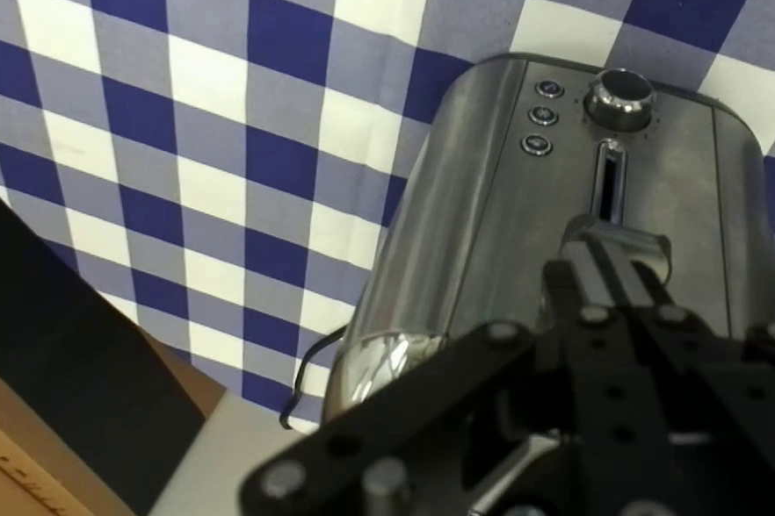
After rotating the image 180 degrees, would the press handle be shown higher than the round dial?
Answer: yes
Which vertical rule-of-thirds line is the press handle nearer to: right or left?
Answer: right
